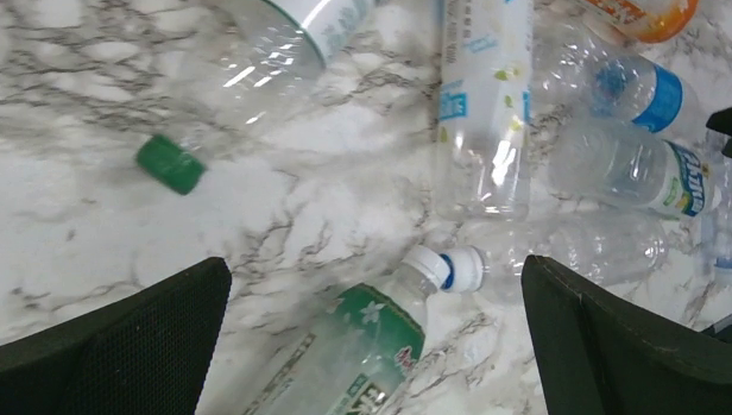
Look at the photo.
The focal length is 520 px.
Measured from the camera, the farther of the white tea bottle located at (483, 77) and the green-labelled bottle located at (348, 387) is the white tea bottle.
From the viewpoint of this photo, pixel (365, 340) is 293 millimetres away.
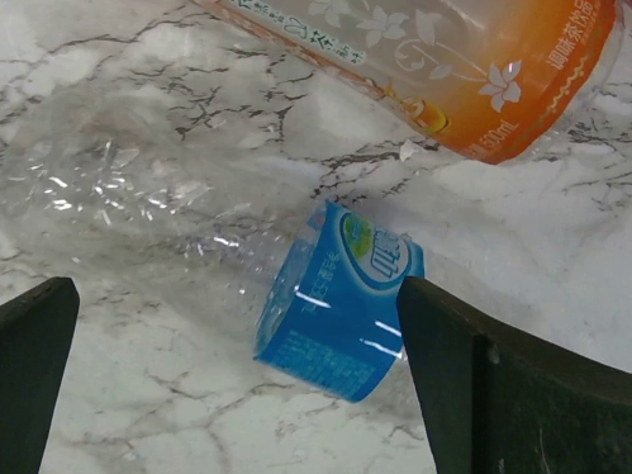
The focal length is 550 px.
Measured from the camera, the farther of pixel (381, 246) and the orange bottle located at (376, 3) is pixel (381, 246).
From the viewpoint of this photo, the blue label located at (338, 308) is 176 millimetres away.
